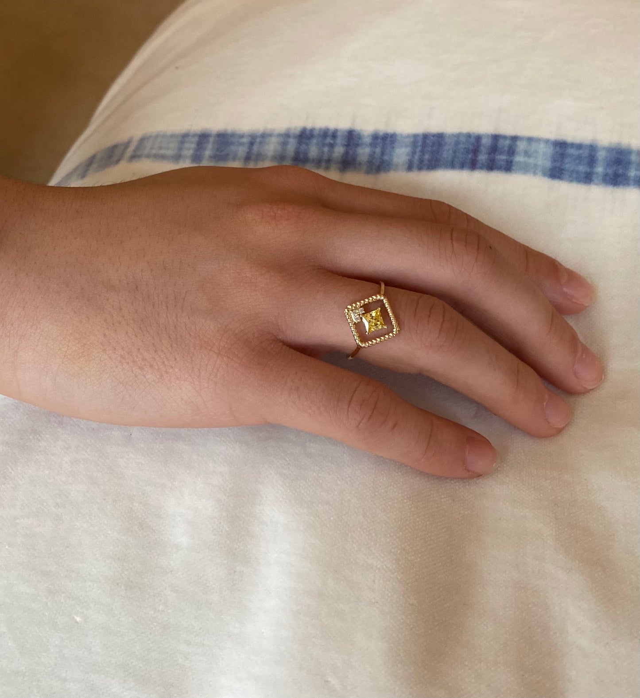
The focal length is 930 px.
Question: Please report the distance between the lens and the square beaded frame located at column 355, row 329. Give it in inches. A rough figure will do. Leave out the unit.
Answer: 9

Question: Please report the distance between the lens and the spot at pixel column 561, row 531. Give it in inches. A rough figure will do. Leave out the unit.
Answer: 8

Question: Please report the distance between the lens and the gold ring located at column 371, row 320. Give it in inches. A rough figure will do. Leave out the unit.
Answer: 9

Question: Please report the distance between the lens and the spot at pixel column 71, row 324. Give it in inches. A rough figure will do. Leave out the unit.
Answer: 9

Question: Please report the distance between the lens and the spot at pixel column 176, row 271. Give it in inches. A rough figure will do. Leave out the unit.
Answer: 9

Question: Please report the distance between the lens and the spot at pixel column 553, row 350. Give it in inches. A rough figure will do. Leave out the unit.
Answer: 9

